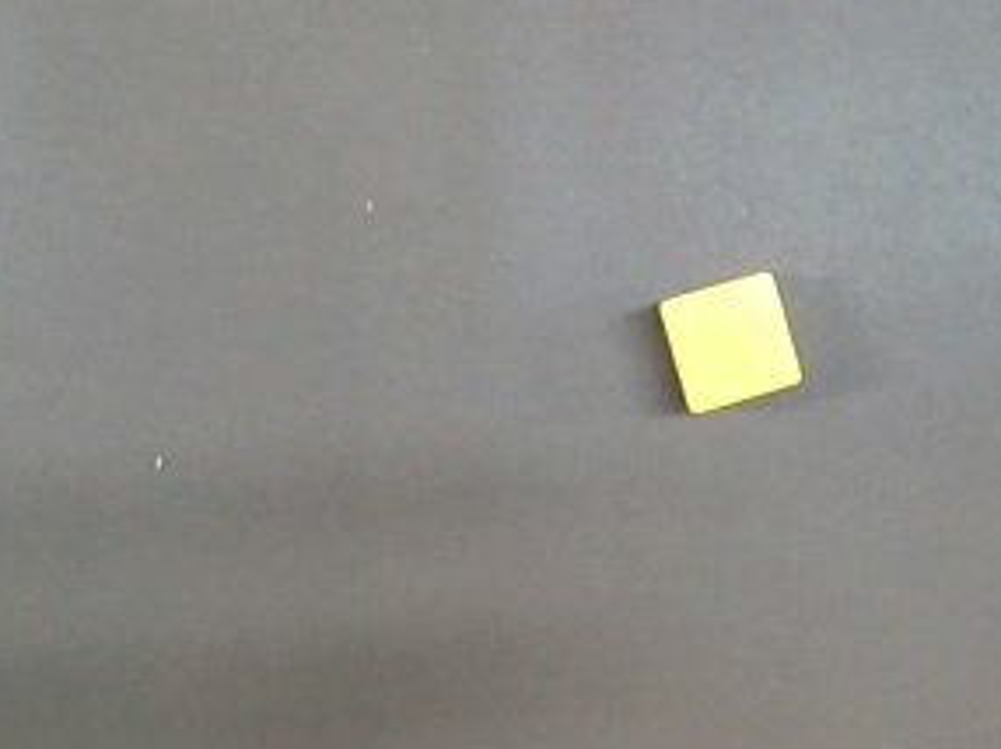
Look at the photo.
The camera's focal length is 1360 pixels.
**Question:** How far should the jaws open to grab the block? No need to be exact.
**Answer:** 5 cm

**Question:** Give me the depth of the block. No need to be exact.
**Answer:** 58 cm

